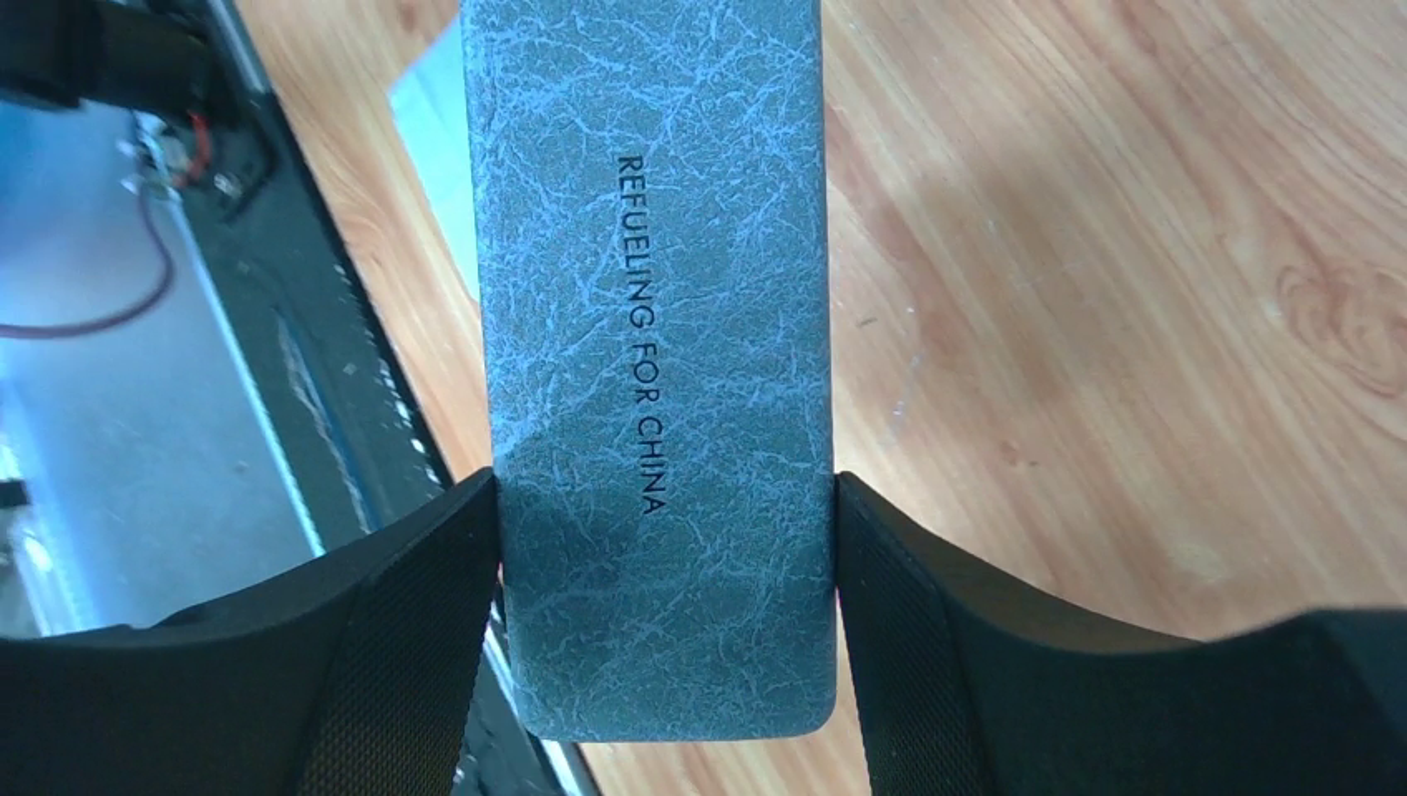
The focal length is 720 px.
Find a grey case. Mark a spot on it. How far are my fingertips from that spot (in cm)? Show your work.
Where the fingertips would meet: pixel (668, 488), depth ≈ 14.9 cm
Grey case: pixel (647, 140), depth ≈ 12.5 cm
Forward = object depth - fingertip depth = 12.5 - 14.9 = -2.4 cm
Right of the fingertips ≈ -0.3 cm
Down from the fingertips ≈ -6.4 cm
Total distance = sqrt(forward^2 + right^2 + down^2) = sqrt((-2.4)^2 + (-0.3)^2 + (-6.4)^2) = 6.8 cm
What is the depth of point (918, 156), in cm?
26.5
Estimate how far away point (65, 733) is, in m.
0.047
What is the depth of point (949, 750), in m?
0.075
